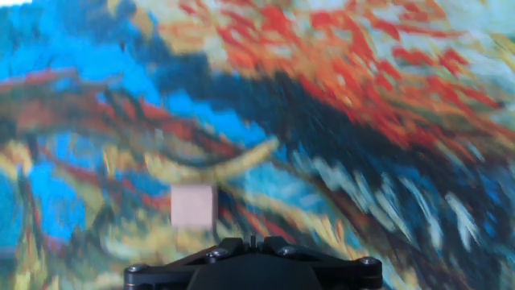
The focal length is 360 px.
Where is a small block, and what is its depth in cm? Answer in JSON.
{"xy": [194, 205], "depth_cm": 25.9}
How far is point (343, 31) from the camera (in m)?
0.28
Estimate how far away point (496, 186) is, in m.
0.28
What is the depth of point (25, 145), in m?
0.28
